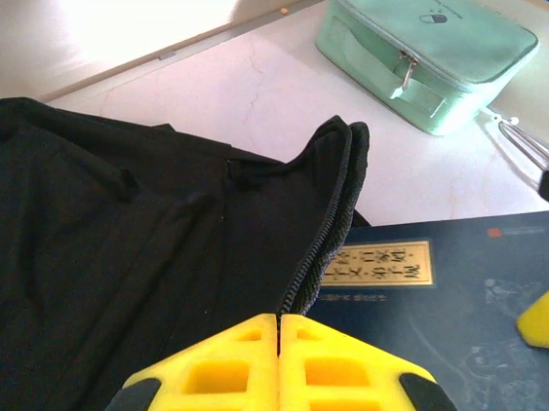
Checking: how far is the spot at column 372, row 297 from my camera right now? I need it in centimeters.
25.5

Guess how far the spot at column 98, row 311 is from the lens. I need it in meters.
0.279

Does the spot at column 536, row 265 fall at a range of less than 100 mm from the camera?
No

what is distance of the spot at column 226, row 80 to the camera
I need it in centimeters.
50.8

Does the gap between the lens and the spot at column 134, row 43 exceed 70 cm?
No

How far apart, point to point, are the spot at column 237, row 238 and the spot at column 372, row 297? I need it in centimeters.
13.0

